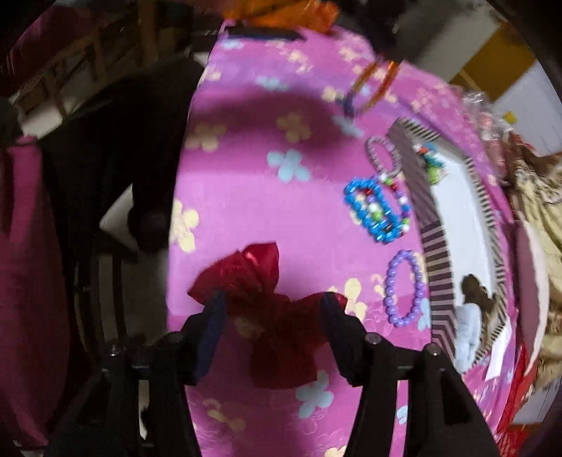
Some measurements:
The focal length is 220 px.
At what distance from the camera does the spot at <283, 265> appear (meters)? 0.167m
Which is nearer in depth, the spot at <242, 102> or the shiny dark red ribbon bow at <260, 281>? the shiny dark red ribbon bow at <260, 281>
How far does the spot at <201, 234> sit from the shiny dark red ribbon bow at <260, 281> (meters)? 0.059m
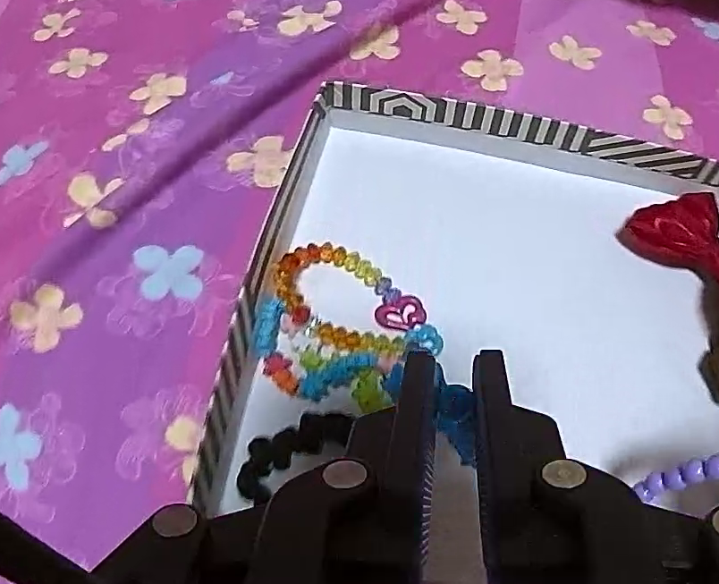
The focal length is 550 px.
At what distance from the camera does the spot at <63, 437> appear (meters)? 0.231m
Which is nearer in depth, the cover at <100, 55> or the spot at <179, 227>? the spot at <179, 227>
How far does the cover at <100, 55> sit from the spot at <45, 454> (meters)? 0.278m
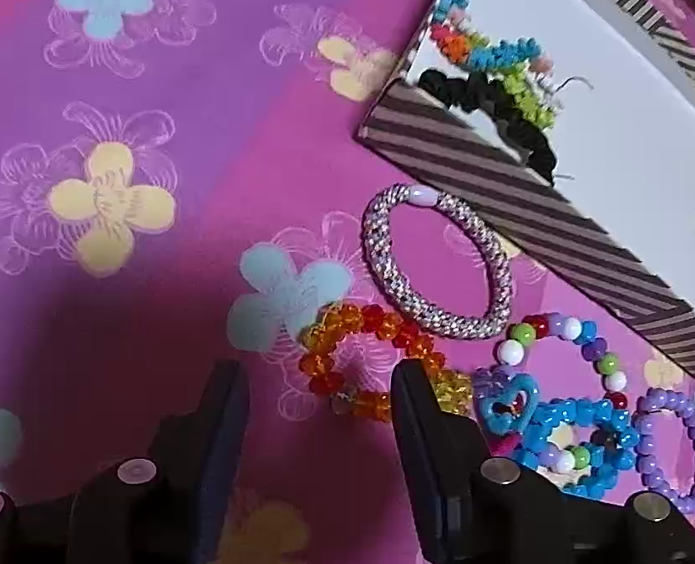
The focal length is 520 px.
At what distance from the camera does the spot at <127, 150> appear (meters)? 0.149m
Which is nearer in depth, the spot at <598, 294> or the spot at <200, 237>? the spot at <200, 237>
How far does the spot at <536, 338> sit from the spot at <598, 294> (meters)? 0.041m
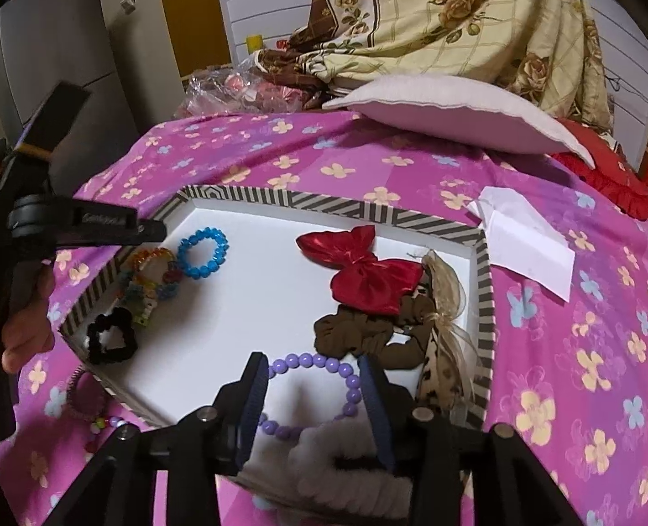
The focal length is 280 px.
At what distance from the camera does the striped box tray at <337, 201> appear (meters)? 0.253m
Which is nearer in depth, the spot at <178, 231> or the white paper at <524, 246>? the white paper at <524, 246>
How far does the pillow at <441, 109> sit from the white fluffy scrunchie at <350, 483> (meters)? 0.414m
